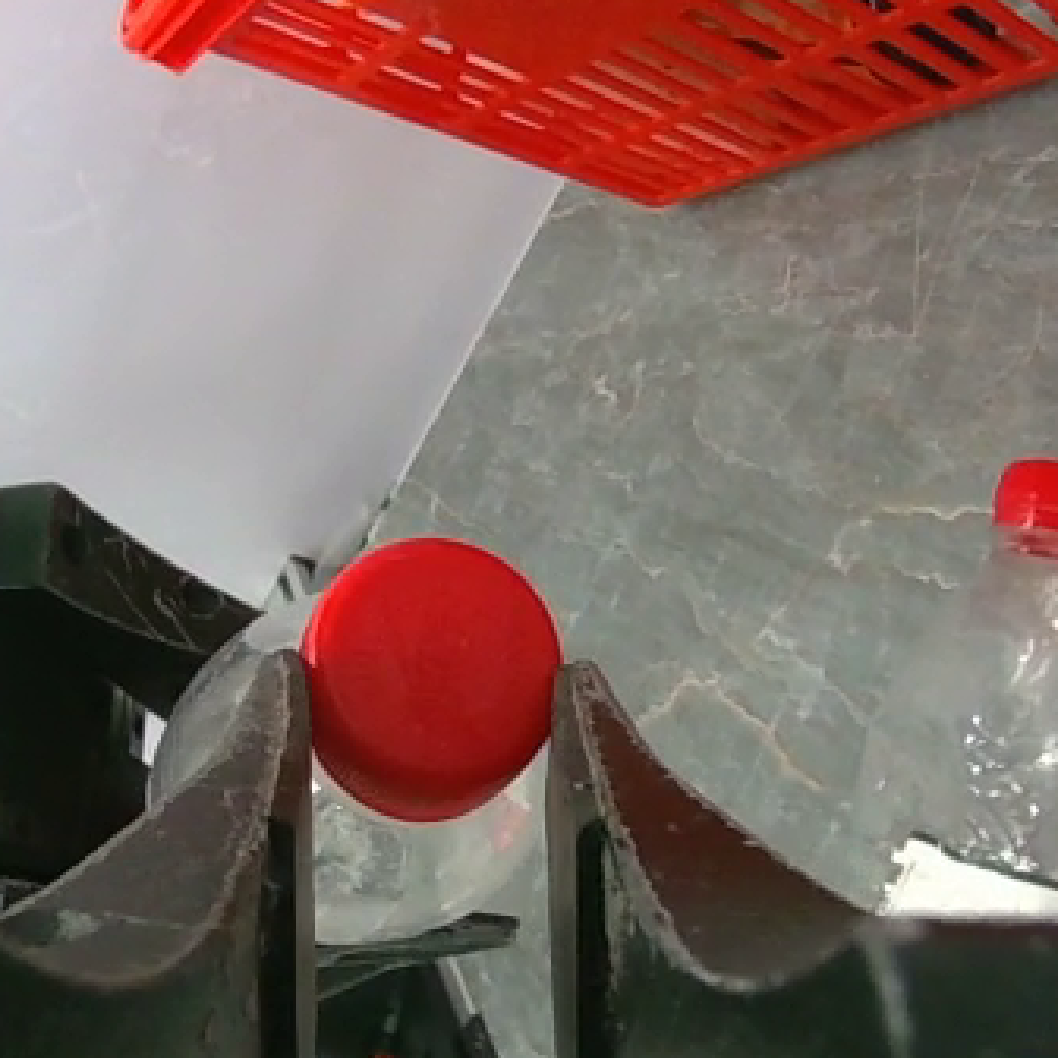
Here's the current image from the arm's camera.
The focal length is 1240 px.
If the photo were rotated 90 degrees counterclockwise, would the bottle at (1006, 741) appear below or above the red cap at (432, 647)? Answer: Above.
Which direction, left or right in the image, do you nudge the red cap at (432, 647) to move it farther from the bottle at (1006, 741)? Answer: Left.
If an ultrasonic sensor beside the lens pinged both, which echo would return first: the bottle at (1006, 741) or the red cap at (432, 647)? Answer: The red cap.
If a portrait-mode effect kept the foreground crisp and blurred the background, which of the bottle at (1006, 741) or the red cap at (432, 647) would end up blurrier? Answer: The bottle.
